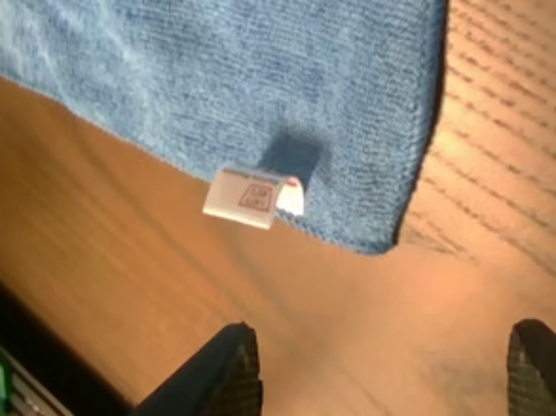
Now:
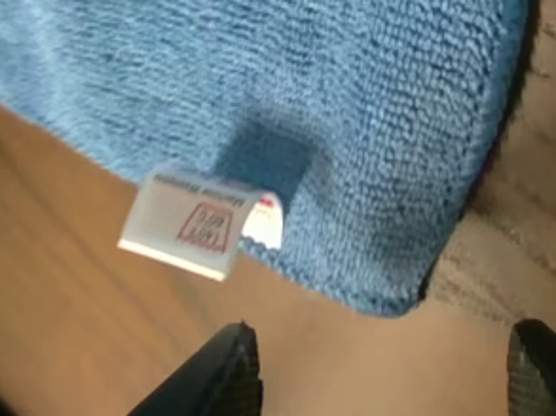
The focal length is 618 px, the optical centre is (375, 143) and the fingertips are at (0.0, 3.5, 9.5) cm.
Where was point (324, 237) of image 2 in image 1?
[330, 204]
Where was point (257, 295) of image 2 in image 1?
[289, 252]
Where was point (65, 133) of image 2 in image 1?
[152, 148]
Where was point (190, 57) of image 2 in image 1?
[241, 94]
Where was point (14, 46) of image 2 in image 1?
[115, 90]
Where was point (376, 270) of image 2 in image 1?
[363, 223]
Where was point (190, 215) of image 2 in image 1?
[245, 191]
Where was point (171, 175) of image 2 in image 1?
[232, 168]
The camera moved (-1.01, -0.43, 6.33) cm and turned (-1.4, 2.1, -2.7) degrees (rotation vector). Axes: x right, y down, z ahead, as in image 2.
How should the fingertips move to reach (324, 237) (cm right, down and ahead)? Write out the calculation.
Same point in image 1: (330, 204)
Lens distortion: small
With the camera's turn undone = (330, 204) rotated by (1.4, -2.1, 2.7) degrees = (305, 186)
Parallax in y = 186 - 237 = -51 px
Pixels from centre = 186 - 143 = 43 px
Depth = (focal length * move down - pixels from centre * move ahead) / parallax = (618 * (-0.43) - 43 * 6.33) / (-51) = (-265.74 - 272.19) / (-51) = -537.93 / (-51) = 10.5 cm
Right of the camera = (x - centre x) * depth / focal length = (324 - 375) * 10.5 / 618 = -0.9 cm
Down from the camera = (y - centre y) * depth / focal length = (237 - 143) * 10.5 / 618 = 1.6 cm
From the fingertips = (right, down, depth) - fingertips = (-0.9, 1.6, 10.5) - (0.0, 3.5, 9.5) = (-0.9, -1.9, 1.0) cm
Between the fingers? no
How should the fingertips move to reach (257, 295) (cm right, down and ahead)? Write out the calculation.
Same point in image 1: (289, 252)
Lens distortion: small
With the camera's turn undone = (289, 252) rotated by (1.4, -2.1, 2.7) degrees = (261, 232)
Parallax in y = 232 - 295 = -63 px
Pixels from centre = 232 - 143 = 89 px
Depth = (focal length * move down - pixels from centre * move ahead) / parallax = (618 * (-0.43) - 89 * 6.33) / (-63) = (-265.74 - 563.37) / (-63) = -829.11 / (-63) = 13.2 cm
Right of the camera = (x - centre x) * depth / focal length = (257 - 375) * 13.2 / 618 = -2.5 cm
Down from the camera = (y - centre y) * depth / focal length = (295 - 143) * 13.2 / 618 = 3.2 cm
From the fingertips = (right, down, depth) - fingertips = (-2.5, 3.2, 13.2) - (0.0, 3.5, 9.5) = (-2.5, -0.3, 3.7) cm
Between the fingers? no
